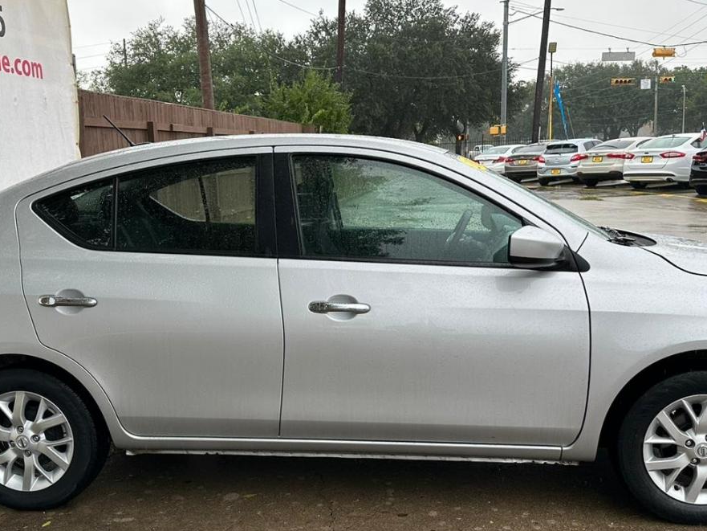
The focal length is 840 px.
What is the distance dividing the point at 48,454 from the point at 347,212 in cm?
170

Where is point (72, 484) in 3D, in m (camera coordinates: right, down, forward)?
(-1.25, 0.97, 3.66)

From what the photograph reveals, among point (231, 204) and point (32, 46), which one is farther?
point (32, 46)

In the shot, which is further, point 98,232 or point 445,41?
point 445,41

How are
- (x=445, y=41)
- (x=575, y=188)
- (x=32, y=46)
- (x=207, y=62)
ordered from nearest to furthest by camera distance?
(x=32, y=46) → (x=207, y=62) → (x=575, y=188) → (x=445, y=41)

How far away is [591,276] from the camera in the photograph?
11.4ft

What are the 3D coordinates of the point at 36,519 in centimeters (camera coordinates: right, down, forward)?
(-142, 114, 367)

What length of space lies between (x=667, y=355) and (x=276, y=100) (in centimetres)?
2366

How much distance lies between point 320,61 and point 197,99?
1187 cm

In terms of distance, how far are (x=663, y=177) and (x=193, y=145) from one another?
889 inches

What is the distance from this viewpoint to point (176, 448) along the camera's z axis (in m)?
3.70

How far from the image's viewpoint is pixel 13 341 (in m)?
3.56

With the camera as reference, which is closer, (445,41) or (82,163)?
(82,163)

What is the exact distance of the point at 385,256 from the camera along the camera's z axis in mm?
3537

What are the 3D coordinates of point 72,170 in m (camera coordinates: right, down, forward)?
(-1.26, -0.42, 3.74)

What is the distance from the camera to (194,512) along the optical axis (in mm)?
3723

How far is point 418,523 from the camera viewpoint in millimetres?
3601

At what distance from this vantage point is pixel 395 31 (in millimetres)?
51195

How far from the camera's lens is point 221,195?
3639 mm

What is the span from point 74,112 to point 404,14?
45.4 meters

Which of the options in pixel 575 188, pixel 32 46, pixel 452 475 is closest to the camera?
pixel 452 475

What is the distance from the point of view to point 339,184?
3.64 m

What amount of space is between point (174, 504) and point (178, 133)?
9208mm
